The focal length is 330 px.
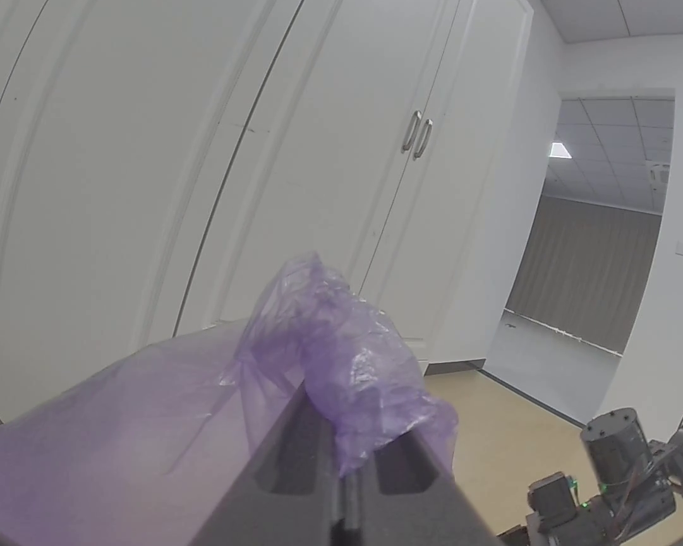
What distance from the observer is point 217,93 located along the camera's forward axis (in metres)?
0.480

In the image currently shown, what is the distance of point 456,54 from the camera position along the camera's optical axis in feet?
2.387

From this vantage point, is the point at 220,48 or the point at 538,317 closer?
the point at 220,48

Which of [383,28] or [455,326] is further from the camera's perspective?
[455,326]

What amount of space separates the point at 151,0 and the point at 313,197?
472mm

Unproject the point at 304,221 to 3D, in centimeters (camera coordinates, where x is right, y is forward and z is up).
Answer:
(-7.7, 66.3, 10.4)

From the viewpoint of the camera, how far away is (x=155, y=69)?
41.3 centimetres

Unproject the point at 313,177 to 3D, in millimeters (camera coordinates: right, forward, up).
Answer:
(-58, 637, 192)

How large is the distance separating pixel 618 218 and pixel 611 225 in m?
0.178

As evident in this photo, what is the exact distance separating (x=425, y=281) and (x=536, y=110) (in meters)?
1.997

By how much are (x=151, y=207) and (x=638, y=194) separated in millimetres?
6692

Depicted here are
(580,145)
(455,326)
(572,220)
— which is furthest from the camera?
(572,220)

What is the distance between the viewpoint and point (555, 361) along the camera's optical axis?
139.16 inches

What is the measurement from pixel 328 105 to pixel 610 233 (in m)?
7.064

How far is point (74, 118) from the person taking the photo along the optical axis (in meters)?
0.377

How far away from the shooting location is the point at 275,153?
577 millimetres

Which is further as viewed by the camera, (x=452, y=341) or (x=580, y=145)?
(x=580, y=145)

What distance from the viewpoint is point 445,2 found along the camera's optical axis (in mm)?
650

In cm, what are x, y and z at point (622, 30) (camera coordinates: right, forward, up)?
(224.9, 157.1, 175.0)

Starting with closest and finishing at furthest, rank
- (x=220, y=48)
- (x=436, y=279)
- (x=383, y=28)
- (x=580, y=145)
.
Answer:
(x=220, y=48)
(x=383, y=28)
(x=436, y=279)
(x=580, y=145)

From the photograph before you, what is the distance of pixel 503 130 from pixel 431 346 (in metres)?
0.743

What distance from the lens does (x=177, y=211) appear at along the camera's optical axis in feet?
1.710

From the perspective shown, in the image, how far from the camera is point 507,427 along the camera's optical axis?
1.692m
